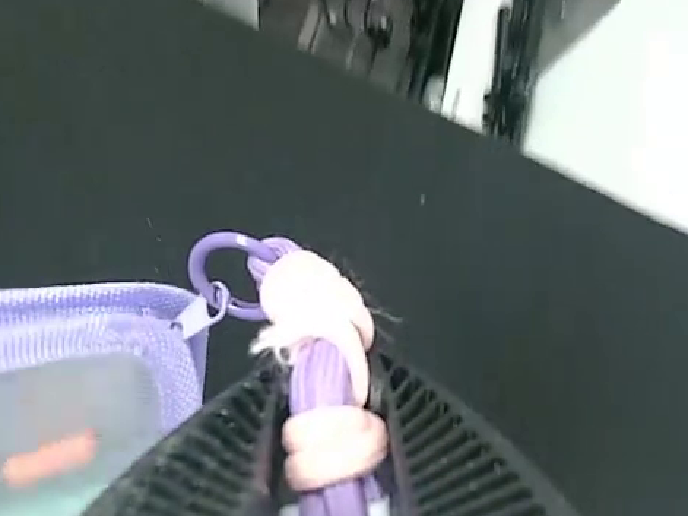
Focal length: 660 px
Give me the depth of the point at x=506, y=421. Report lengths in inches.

12.5 in

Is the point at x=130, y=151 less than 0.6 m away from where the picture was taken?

Yep

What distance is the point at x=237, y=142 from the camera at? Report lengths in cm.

32.4 cm

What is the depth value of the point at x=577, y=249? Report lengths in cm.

36.3 cm

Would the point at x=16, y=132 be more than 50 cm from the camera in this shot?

Nope

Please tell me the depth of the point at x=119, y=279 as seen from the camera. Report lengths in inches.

11.3 in

